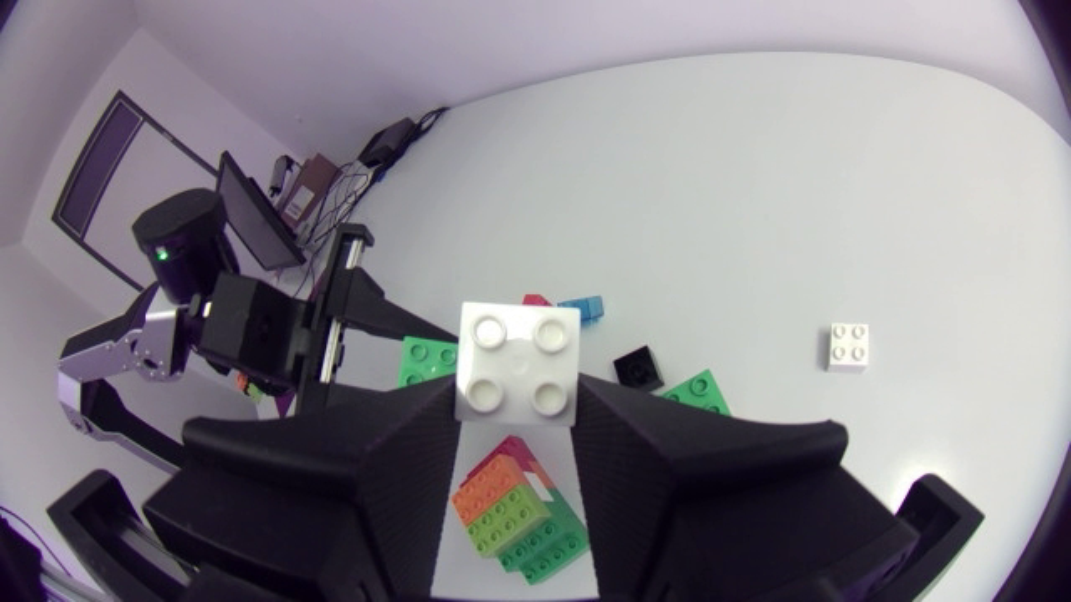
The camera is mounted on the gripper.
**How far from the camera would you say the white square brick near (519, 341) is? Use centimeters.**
Approximately 9.7 centimeters.

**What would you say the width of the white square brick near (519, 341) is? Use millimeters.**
Around 31 millimeters across.

